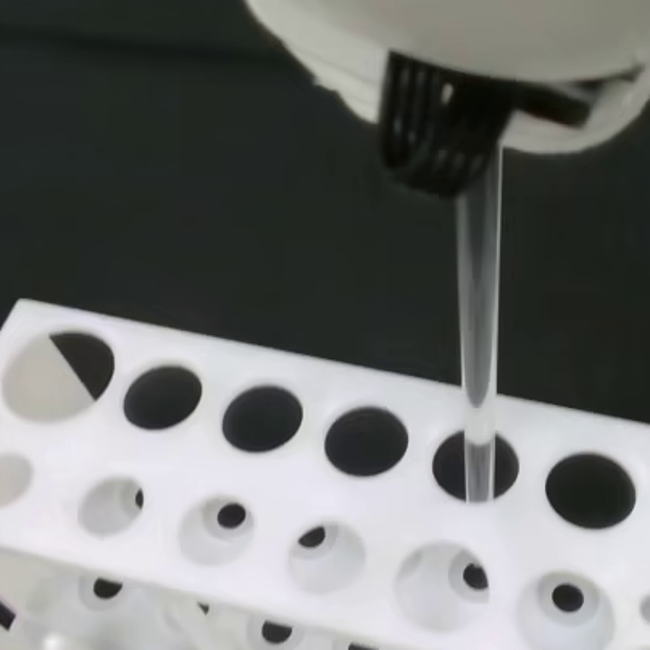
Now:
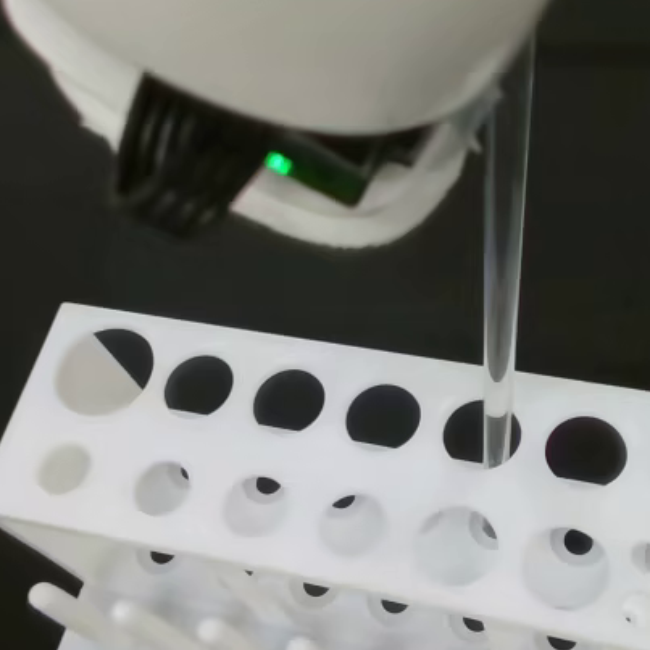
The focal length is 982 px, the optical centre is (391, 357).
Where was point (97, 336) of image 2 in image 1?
[53, 339]
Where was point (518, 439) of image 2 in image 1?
[514, 473]
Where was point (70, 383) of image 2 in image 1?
[17, 386]
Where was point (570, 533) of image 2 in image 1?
[561, 586]
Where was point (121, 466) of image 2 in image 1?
[68, 480]
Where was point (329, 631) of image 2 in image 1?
out of view
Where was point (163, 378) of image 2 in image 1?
[123, 386]
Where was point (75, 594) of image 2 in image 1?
[4, 625]
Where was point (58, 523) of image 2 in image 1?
out of view
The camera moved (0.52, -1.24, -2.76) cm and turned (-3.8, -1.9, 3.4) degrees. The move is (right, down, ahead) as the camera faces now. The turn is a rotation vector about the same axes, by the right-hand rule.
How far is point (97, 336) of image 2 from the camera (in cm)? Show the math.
Match in image 1: (53, 339)
Lens distortion: small
Without the rotation = (53, 339) rotated by (3.8, 1.9, -3.4) degrees = (86, 293)
Parallax in y = 293 − 336 = -43 px
Pixels from centre = 293 − 357 = -64 px
Depth = (focal length × move down − pixels from centre × move ahead) ÷ parallax = (982 × (-1.24) − (-64) × (-2.76)) ÷ (-43) = (-1217.68 − 176.64) ÷ (-43) = -1394.32 ÷ (-43) = 32.4 cm
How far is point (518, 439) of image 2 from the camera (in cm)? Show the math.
Match in image 1: (514, 473)
Lens distortion: small
Without the rotation = (514, 473) rotated by (3.8, 1.9, -3.4) degrees = (551, 399)
Parallax in y = 399 − 439 = -40 px
Pixels from centre = 399 − 357 = 42 px
Depth = (focal length × move down − pixels from centre × move ahead) ÷ parallax = (982 × (-1.24) − 42 × (-2.76)) ÷ (-40) = (-1217.68 − (-115.92)) ÷ (-40) = -1101.76 ÷ (-40) = 27.5 cm
